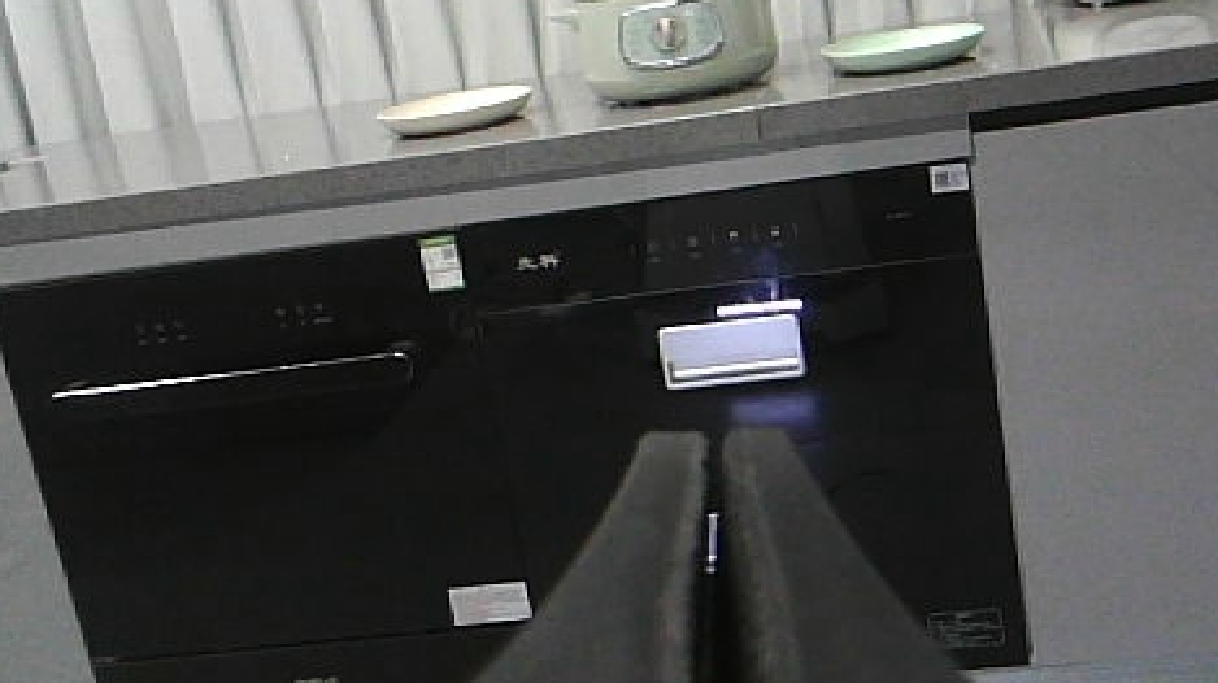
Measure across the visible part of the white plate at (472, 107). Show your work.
Real span ≈ 18.4 cm
Edges: (389, 124), (529, 96)
Span in pixels = √((529 − 389)² + (124 − 96)²) = 143 px
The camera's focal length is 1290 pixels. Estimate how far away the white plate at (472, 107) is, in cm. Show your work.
Distance = focal length × real span / span in pixels = 1290 × 18.4 / 143 = 166.0 cm
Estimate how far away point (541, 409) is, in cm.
153.4
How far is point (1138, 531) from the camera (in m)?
1.490
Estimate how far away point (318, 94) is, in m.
2.152
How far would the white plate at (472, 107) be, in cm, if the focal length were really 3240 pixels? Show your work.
Distance = focal length × real span / span in pixels = 3240 × 18.4 / 143 = 416.9 cm
